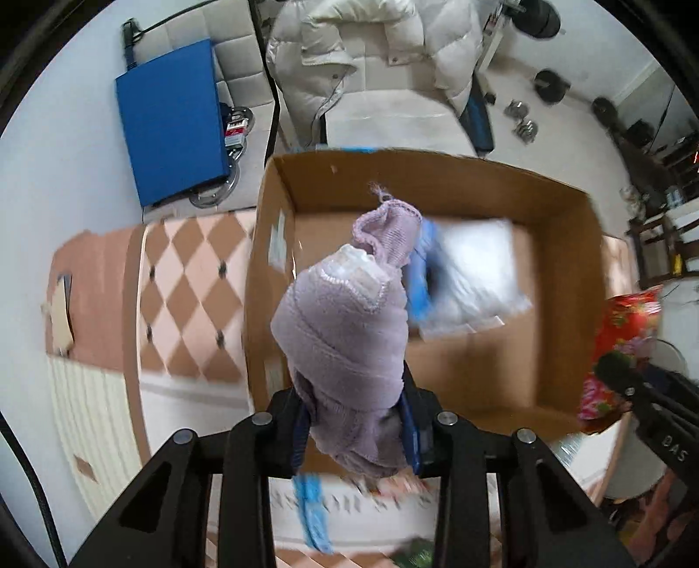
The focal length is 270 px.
the surface at <267, 136> observed depth - 62.1 cm
straight-line distance the surface at <336, 327> to the surface at <454, 111> - 86.5 cm
more distant: the surface at <243, 430> or the surface at <454, 111> - The surface at <454, 111>
the surface at <267, 136> → the surface at <243, 430> length - 76.0 cm
